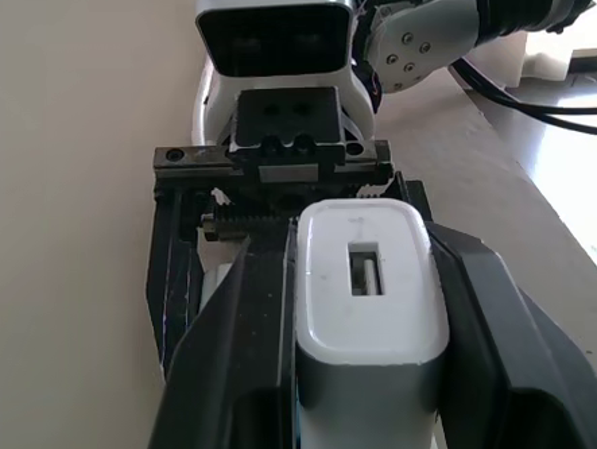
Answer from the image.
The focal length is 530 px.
Question: So is the spot at column 538, row 15 further from the camera than 500 mm, would you say?
Answer: No.

Question: Which is more close to camera, the spot at column 189, row 153 or the spot at column 96, row 127?
Answer: The spot at column 189, row 153.

Question: Which sits in front relative to the camera, the spot at column 434, row 20 or the spot at column 337, row 371?
Answer: The spot at column 337, row 371.

Question: What's the depth to the spot at column 268, row 209? Give it in mm. No need to be exact.
Answer: 185 mm.

Question: What's the range from the camera to the spot at column 247, row 169? Give it in mm. No need to be exact.
Answer: 174 mm.

Question: What distance separates the spot at column 268, row 209 from the spot at column 538, row 15? Give it in mm. No need to be exact.
Answer: 182 mm.

Question: Roughly how far is the spot at column 337, row 371 from the spot at column 96, row 127 in the actual scene? Give it in mm. No need to be exact.
Answer: 289 mm.

